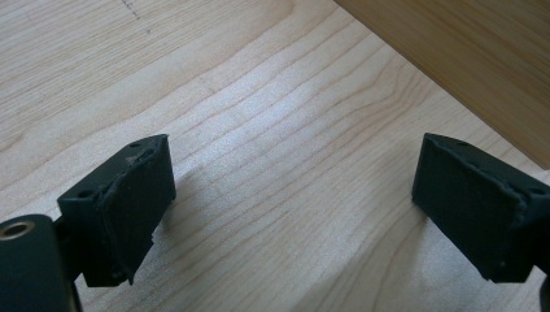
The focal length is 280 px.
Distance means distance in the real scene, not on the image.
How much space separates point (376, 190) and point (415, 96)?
0.04 meters

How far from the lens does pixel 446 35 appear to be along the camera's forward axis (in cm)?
10.2

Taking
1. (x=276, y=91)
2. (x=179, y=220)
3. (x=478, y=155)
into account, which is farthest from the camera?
(x=276, y=91)

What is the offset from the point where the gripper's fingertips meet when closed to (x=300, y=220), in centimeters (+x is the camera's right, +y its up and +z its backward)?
(-0.1, -2.0, 1.7)

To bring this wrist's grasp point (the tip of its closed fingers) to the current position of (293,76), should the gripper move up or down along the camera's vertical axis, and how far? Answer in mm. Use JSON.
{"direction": "up", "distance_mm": 36}

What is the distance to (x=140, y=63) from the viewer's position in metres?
0.12

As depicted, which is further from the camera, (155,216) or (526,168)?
(526,168)

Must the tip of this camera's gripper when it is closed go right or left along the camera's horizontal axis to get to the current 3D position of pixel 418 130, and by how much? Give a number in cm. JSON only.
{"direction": "right", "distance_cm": 4.6}

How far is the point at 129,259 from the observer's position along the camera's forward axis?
6.6 centimetres

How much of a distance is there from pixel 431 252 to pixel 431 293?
12 mm

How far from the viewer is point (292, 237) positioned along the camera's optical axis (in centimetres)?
9.2

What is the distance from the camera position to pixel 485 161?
7.1 centimetres

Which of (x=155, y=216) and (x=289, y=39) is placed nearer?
(x=155, y=216)

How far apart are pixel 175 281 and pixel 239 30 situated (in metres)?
0.11

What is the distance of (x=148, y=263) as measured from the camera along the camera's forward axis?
8.9 cm

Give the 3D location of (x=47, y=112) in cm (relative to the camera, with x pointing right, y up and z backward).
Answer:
(-9.0, 1.7, -11.0)

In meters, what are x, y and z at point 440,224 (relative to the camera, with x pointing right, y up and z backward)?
(0.048, -0.020, -0.081)

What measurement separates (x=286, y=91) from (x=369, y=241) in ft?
0.21

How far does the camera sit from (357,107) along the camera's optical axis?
4.44 inches

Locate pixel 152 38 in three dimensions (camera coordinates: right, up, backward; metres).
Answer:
(-0.056, 0.053, -0.127)

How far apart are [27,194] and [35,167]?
10 millimetres

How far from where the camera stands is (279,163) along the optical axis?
0.10m

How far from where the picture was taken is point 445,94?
0.12 m

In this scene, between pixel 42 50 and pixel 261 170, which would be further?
pixel 42 50

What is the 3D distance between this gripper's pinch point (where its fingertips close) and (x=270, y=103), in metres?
0.03

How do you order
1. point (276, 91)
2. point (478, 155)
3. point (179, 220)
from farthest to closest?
point (276, 91) → point (179, 220) → point (478, 155)
